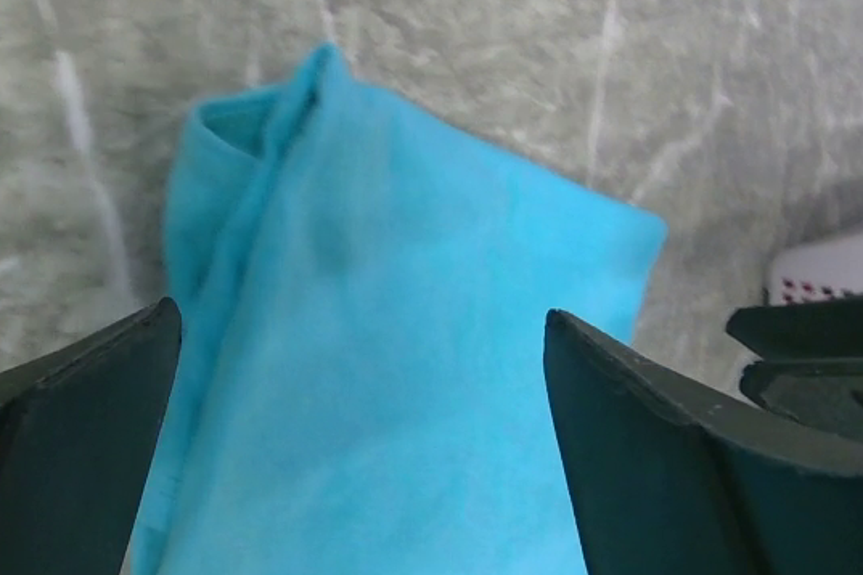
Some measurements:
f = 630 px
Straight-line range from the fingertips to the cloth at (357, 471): 5 in.
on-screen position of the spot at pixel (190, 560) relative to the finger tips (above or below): Below.
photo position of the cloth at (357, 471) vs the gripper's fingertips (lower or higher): Lower.
